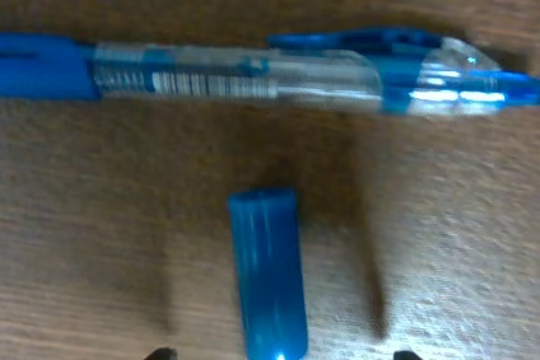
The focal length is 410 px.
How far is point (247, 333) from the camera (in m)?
0.092
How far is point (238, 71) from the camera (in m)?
0.078
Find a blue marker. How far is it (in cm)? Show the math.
Location: (262, 206)
Opposite edges: (242, 321), (305, 316)
Apparent size = sqrt((305 - 242)**2 + (321 - 316)**2) = 63 px
Physical size ~ 1.4 cm
Distance = focal length * physical size / apparent size = 410 * 1.4 / 63 = 9.1 cm
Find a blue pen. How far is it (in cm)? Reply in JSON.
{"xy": [371, 70], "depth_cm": 7.8}
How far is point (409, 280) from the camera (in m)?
0.100
